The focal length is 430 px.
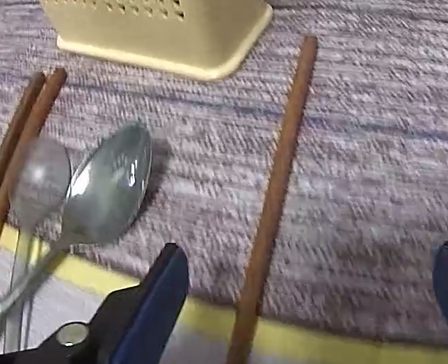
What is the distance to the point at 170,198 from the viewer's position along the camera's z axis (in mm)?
173

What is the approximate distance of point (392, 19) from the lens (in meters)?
0.197

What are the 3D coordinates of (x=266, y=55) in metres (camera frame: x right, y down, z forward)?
(0.020, -0.062, 0.204)

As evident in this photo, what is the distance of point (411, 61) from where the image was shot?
180mm

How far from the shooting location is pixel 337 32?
0.201 meters

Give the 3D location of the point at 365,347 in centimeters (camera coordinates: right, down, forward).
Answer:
(4.3, 5.4, 12.3)

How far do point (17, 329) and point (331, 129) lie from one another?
0.516 ft

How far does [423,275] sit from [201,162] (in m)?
0.098

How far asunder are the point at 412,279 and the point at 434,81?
94mm

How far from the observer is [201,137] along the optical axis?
0.186m

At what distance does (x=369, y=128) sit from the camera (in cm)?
16.7

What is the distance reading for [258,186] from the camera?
0.166 metres

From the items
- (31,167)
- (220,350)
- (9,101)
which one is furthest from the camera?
(9,101)

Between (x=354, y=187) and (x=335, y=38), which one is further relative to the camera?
(x=335, y=38)

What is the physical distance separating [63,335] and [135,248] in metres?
0.084

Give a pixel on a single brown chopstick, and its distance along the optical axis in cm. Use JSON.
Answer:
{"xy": [274, 189], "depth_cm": 16.3}

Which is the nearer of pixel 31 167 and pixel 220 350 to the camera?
pixel 220 350

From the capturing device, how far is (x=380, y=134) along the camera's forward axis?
0.164m
